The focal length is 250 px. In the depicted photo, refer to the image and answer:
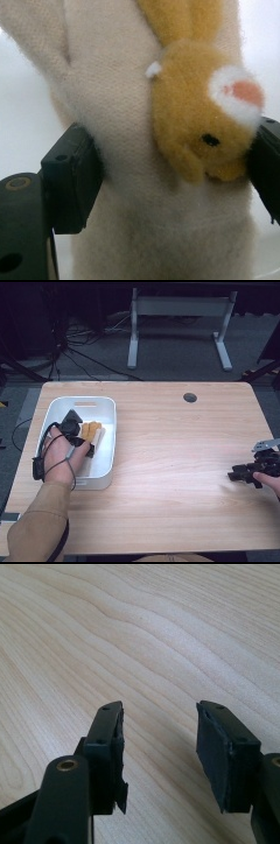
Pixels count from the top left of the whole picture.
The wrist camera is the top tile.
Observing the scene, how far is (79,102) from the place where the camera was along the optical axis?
85 millimetres

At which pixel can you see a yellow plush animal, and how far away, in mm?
[201, 122], 72 mm

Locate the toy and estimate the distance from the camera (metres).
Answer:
(131, 192), 0.085 metres

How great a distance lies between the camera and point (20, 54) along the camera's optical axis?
5.15 inches

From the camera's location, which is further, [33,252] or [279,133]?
[279,133]

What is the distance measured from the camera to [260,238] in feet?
0.49

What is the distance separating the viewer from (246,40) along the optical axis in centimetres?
14.2

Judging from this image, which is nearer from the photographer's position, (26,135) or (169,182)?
(169,182)

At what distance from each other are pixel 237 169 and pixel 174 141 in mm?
27

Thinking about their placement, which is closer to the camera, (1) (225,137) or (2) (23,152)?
(1) (225,137)

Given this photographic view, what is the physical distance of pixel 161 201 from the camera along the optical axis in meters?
0.08

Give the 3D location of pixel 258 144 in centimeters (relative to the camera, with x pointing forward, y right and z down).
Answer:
(8.4, 4.1, 0.1)

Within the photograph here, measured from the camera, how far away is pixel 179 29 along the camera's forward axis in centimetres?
8.0

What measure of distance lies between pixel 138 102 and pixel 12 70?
85 mm

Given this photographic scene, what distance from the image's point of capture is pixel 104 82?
0.270 ft

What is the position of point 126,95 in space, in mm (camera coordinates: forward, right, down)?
(80, -4, -14)

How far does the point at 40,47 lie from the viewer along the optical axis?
87mm

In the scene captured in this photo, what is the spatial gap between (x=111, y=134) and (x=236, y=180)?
0.150ft
